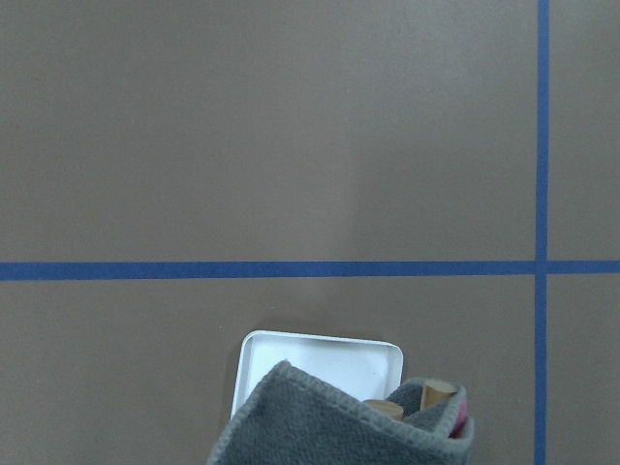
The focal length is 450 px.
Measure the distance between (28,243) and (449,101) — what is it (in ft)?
0.91

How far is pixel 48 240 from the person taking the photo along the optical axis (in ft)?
0.83

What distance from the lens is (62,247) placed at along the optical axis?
0.831 ft

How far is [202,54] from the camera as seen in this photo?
273 millimetres

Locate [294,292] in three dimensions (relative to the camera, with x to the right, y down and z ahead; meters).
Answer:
(-0.010, 0.036, 0.286)

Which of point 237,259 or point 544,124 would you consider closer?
point 237,259

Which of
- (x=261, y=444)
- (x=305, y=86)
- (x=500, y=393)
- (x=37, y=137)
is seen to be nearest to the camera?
(x=261, y=444)

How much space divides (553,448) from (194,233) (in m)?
0.30

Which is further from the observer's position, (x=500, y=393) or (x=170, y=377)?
(x=500, y=393)

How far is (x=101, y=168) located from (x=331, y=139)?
0.460 ft

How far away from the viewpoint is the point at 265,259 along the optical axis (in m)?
0.28

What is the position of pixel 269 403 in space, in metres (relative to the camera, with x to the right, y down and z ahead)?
(-0.015, 0.062, 0.165)

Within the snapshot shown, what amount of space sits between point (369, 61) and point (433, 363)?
209mm

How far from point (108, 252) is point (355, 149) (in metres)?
0.16

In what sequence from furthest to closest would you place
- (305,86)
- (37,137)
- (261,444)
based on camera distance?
1. (305,86)
2. (37,137)
3. (261,444)

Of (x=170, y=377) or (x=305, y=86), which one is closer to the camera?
(x=170, y=377)

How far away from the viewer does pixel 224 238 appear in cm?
27.5

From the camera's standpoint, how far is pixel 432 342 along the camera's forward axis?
31.0 centimetres

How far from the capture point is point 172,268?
268mm

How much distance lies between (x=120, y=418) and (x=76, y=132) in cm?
16.6

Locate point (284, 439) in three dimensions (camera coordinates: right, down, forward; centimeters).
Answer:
(-0.9, 7.3, 16.1)

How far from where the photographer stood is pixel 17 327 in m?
0.25

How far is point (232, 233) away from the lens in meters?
0.28
